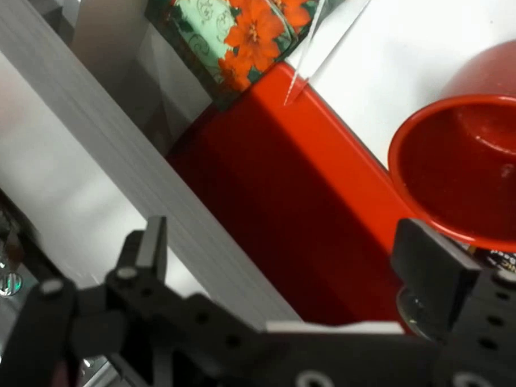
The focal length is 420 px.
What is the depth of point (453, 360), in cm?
7.7
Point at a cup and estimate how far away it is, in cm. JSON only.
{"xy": [474, 153], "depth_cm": 27.6}
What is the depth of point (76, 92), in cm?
27.5
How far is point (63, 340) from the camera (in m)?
0.089
